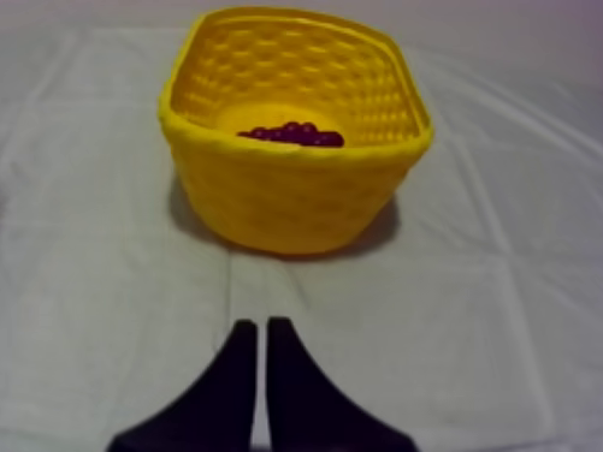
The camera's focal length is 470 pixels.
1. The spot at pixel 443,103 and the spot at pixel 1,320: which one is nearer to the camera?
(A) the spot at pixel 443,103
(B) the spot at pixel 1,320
(B) the spot at pixel 1,320
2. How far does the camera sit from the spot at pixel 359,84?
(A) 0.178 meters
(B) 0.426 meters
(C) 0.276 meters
(B) 0.426 meters
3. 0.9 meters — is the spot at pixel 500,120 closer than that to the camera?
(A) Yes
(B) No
(A) Yes
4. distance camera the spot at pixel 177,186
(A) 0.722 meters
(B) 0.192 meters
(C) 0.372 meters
(C) 0.372 meters
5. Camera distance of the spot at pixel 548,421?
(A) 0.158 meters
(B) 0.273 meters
(B) 0.273 meters
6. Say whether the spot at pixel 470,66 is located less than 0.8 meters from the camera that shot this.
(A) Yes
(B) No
(A) Yes
